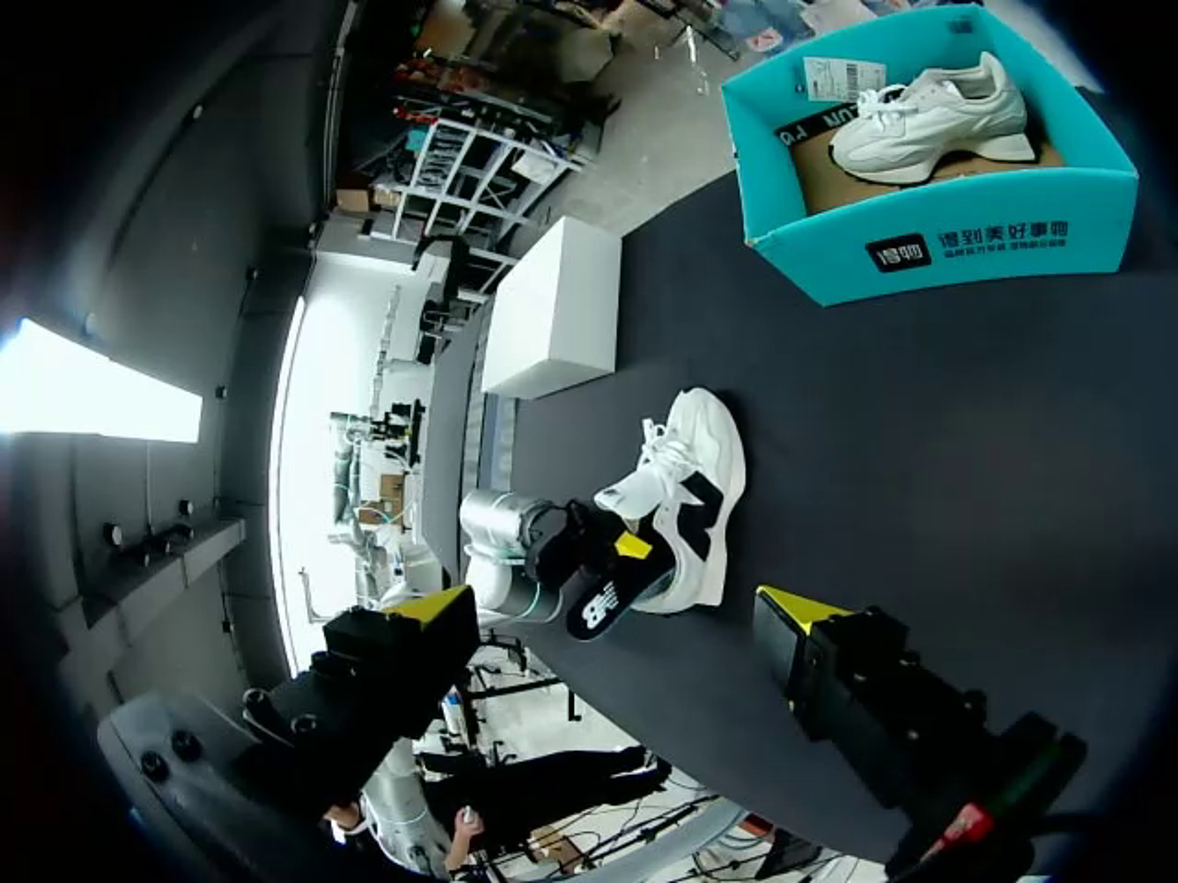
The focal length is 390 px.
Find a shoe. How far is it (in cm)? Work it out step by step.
Position in the image: (689, 477)
Edges: (608, 487), (729, 511)
Size in pixels = √((729 − 608)² + (511 − 487)²) = 123 px
Actual size ≈ 15.0 cm
Depth = focal length × actual size / size in pixels = 390 × 15.0 / 123 = 47.6 cm
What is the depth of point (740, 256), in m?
0.48
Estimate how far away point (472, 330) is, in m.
1.73
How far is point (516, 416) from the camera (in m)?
1.09
